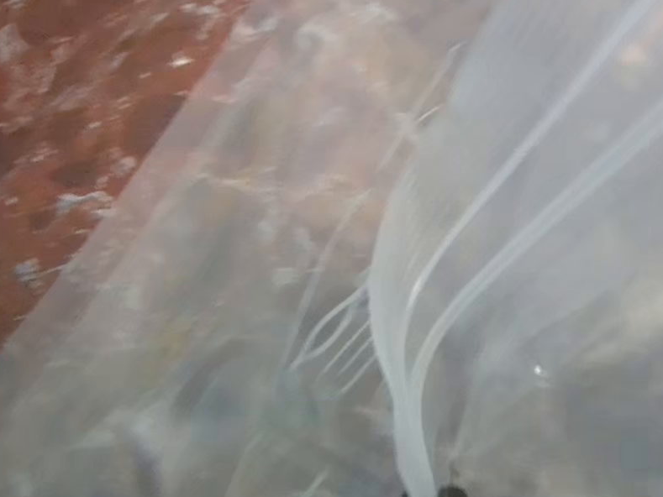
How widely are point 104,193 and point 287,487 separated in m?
0.104

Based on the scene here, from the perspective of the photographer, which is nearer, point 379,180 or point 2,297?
point 379,180

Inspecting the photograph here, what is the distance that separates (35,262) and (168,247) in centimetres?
4.2

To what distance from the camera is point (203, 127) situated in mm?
192

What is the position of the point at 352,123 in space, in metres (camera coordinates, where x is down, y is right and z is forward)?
(-0.037, 0.008, 0.178)

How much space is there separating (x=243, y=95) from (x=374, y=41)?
0.047m

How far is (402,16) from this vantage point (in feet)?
0.611

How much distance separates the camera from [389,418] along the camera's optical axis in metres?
0.148

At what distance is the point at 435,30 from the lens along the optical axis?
18.1 cm

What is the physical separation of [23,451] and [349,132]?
120mm

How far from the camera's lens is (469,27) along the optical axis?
0.178 metres

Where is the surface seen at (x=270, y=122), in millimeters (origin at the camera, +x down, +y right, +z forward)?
(-39, -18, 186)

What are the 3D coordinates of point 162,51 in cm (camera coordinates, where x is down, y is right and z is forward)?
(-6.6, -5.7, 20.7)

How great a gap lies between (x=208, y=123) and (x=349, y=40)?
5.3 cm

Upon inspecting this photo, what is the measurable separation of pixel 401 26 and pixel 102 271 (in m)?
0.118

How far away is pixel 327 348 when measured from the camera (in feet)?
0.520

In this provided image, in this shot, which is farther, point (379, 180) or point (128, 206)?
point (128, 206)

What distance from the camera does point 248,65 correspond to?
0.642 ft

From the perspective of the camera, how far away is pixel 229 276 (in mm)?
173

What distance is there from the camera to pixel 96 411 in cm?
17.1
